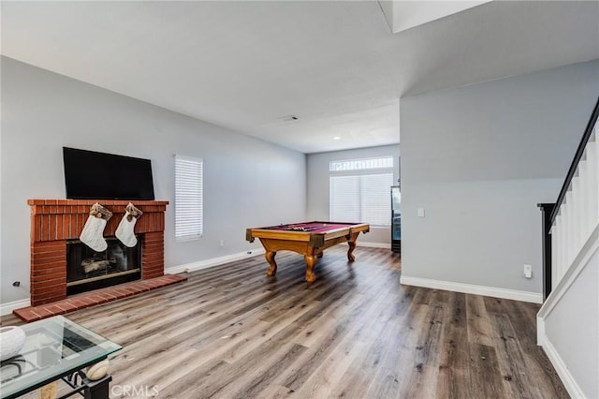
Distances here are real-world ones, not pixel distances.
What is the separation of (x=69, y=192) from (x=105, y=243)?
0.74 metres

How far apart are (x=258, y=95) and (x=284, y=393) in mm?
3533

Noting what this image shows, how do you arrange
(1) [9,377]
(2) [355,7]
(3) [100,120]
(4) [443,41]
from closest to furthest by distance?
(1) [9,377] < (2) [355,7] < (4) [443,41] < (3) [100,120]

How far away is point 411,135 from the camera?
3.92 meters

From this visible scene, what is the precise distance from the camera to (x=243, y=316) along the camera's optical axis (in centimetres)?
282

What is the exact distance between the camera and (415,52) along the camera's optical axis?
281cm

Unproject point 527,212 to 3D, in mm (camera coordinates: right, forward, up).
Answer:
(2704, 3242, -150)

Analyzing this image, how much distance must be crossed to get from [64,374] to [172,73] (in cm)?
312

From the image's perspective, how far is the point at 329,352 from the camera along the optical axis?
212 cm

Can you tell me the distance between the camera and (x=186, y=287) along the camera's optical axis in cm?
381

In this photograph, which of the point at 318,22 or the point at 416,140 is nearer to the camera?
the point at 318,22

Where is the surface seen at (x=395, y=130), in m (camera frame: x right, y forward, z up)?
(2.01, 5.72, 1.44)

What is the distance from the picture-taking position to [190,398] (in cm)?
161

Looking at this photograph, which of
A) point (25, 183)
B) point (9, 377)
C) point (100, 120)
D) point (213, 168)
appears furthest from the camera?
point (213, 168)

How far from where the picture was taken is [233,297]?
3.39 metres

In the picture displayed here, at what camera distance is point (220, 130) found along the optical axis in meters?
5.47

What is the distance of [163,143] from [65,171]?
1.41 metres

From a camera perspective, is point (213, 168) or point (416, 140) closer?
point (416, 140)

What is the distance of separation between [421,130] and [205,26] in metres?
2.99

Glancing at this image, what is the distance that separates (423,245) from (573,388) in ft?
7.62

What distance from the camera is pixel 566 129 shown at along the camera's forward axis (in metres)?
3.08

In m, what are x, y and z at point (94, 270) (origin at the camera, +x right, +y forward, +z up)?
(-2.71, 3.62, -0.94)
